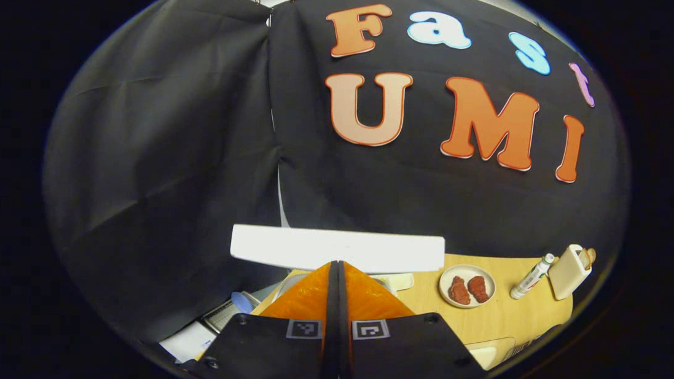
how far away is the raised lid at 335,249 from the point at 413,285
47.8 centimetres

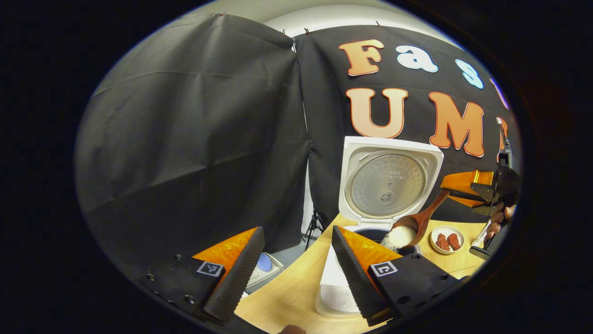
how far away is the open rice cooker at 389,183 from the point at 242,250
32.5 centimetres

